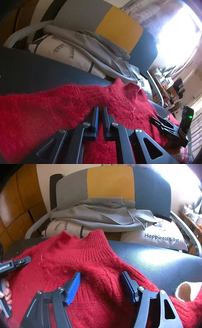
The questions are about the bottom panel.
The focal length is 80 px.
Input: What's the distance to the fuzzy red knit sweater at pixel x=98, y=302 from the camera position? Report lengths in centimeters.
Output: ~8.9 cm.
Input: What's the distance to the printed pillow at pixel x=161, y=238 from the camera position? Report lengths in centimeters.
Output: ~33.5 cm.
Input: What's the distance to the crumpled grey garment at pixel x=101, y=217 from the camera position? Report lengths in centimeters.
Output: ~40.4 cm.
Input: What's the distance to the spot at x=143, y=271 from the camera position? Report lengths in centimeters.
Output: ~12.8 cm.
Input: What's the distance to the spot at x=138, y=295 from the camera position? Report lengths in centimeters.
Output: ~6.6 cm.
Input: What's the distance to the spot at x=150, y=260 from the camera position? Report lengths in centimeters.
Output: ~14.0 cm.
